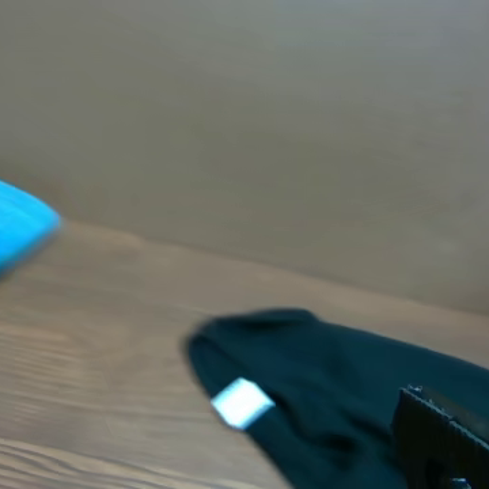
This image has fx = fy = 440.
If the gripper moved a little to the left in this view, would it get closer to the small white tag at pixel (241, 402)?
a. yes b. no
b
If the dark fabric at pixel (329, 368) is the target, which direction of camera turn would correct the aim, right or left?
a. right b. left
a
